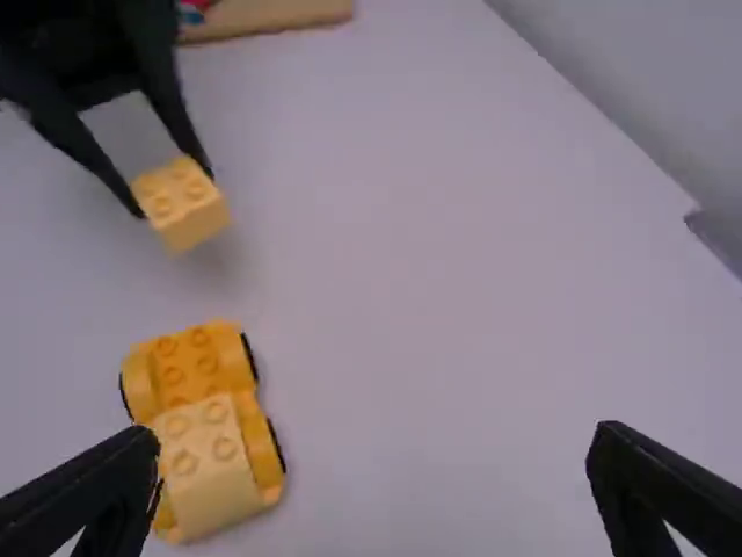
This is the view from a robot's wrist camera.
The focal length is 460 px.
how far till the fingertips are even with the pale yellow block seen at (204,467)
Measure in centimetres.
Estimated 6.3 cm.
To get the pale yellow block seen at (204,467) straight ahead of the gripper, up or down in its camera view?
Down.
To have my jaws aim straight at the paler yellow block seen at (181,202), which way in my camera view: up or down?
Camera frame says up.
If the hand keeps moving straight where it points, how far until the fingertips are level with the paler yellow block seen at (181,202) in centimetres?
Roughly 12.9 cm.
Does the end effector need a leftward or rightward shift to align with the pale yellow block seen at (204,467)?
Should be left.
